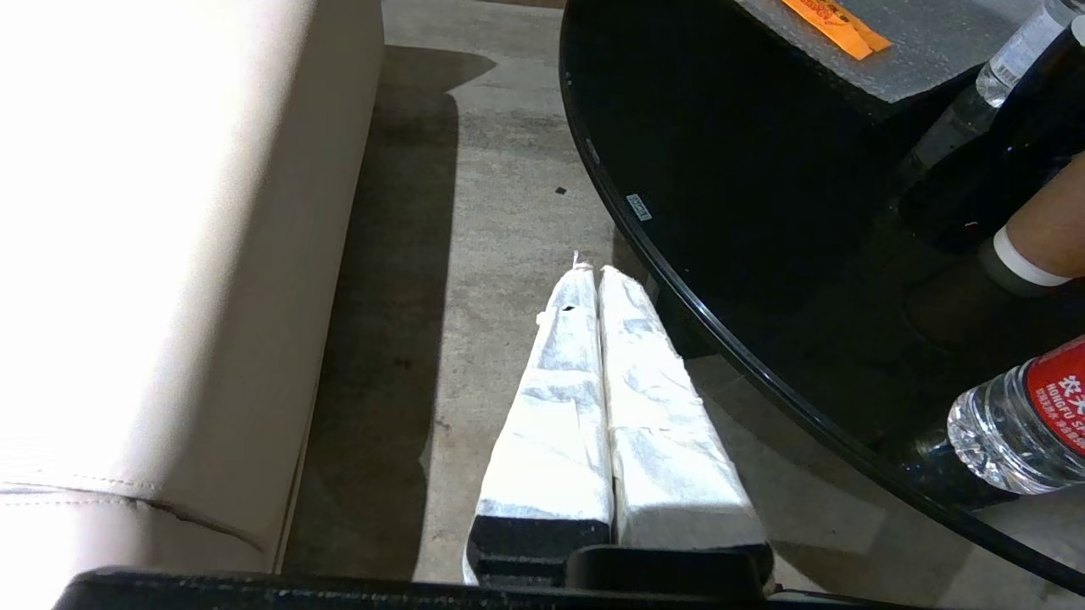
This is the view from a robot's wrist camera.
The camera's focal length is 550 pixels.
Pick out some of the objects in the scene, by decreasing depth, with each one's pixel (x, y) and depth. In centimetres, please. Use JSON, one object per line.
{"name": "clear plastic water bottle", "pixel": [971, 113], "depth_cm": 51.8}
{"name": "black bottle", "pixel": [956, 204], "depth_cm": 45.6}
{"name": "white leather sofa", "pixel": [178, 178], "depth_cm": 37.9}
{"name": "clear plastic water bottle", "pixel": [1021, 430], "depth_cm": 28.6}

